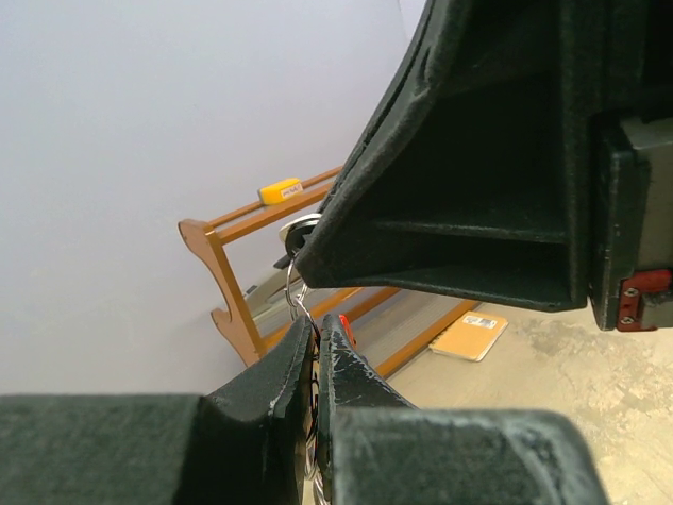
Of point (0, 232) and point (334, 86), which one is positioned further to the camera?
point (334, 86)

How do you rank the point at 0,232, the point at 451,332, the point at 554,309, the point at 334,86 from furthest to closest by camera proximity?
the point at 334,86
the point at 451,332
the point at 0,232
the point at 554,309

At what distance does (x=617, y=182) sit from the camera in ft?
0.202

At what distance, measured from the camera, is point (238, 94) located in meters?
0.626

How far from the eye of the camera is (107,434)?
3.2cm

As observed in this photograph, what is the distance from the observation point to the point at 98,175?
53.8cm

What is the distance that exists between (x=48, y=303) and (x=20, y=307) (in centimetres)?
2.8

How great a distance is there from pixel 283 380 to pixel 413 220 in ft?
0.159

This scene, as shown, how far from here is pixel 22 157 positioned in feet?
1.618

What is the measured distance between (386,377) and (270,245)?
0.275m

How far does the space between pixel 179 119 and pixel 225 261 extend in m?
0.273

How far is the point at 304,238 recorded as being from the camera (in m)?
0.128

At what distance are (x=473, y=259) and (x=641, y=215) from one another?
0.161 feet

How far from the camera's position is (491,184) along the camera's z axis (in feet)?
0.306

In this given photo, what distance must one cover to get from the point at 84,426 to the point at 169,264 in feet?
1.994

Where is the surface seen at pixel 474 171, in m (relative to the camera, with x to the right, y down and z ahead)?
(0.031, -0.018, 0.092)

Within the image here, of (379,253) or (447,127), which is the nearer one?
(447,127)

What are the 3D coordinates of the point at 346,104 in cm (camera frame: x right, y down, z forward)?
(1.7, -26.1, 73.3)

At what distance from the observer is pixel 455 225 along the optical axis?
9.6cm

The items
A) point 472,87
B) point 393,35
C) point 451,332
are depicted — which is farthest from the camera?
point 393,35

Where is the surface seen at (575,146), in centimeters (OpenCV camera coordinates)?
(3.9, -1.7, 6.6)

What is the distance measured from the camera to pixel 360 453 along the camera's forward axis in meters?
0.032
